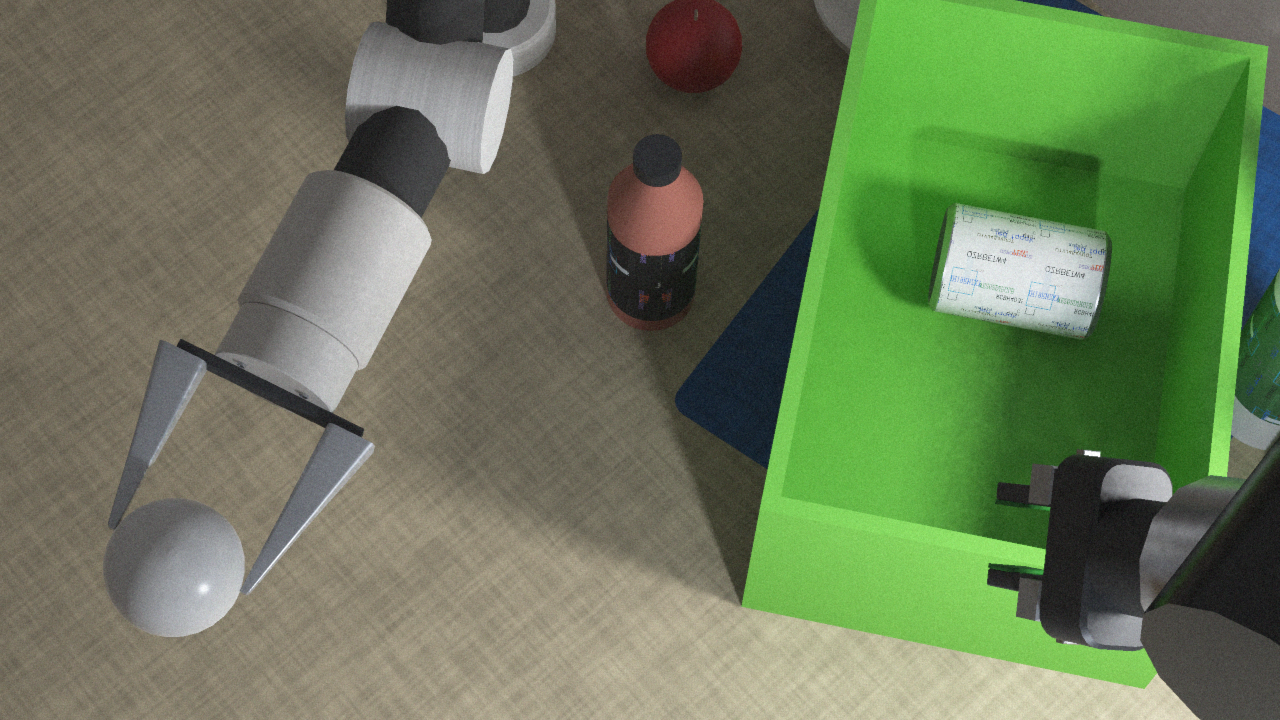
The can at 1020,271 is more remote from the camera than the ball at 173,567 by 1.3 ft.
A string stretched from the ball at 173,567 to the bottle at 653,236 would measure 1.5 ft.
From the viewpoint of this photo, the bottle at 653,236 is 4.4 ft away.
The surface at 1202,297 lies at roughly 4.5 ft from the camera.
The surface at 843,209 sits 4.9 ft from the camera.
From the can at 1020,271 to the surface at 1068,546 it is 1.5 ft.
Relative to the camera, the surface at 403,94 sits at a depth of 3.6 ft.
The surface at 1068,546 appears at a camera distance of 3.2 ft.
